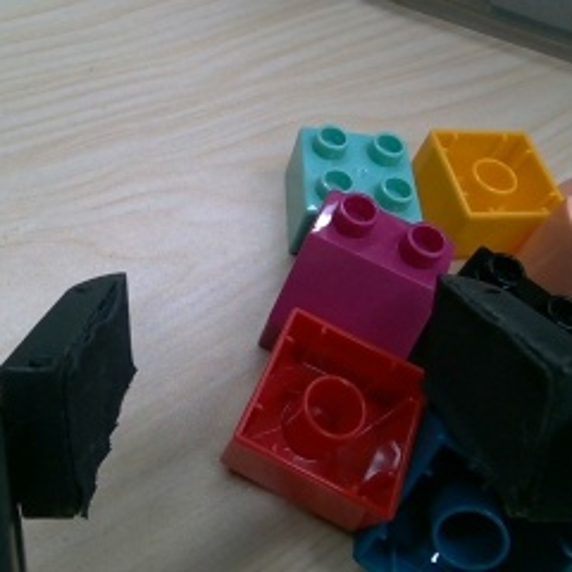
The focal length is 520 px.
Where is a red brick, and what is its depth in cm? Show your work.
Position in the image: (327, 418)
Edge pixels: (298, 503), (373, 349)
Apparent span = √((373 − 298)² + (503 − 349)²) = 171 px
True span ≈ 3.5 cm
Distance = focal length × true span / apparent span = 520 × 3.5 / 171 = 10.6 cm
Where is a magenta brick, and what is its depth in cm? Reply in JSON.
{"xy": [356, 280], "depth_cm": 11.4}
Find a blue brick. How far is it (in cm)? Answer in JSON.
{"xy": [458, 530], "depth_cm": 10.0}
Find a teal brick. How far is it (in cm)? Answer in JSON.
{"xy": [344, 179], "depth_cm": 13.5}
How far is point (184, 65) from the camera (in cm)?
18.4
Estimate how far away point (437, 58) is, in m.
0.208
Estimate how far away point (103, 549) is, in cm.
10.3
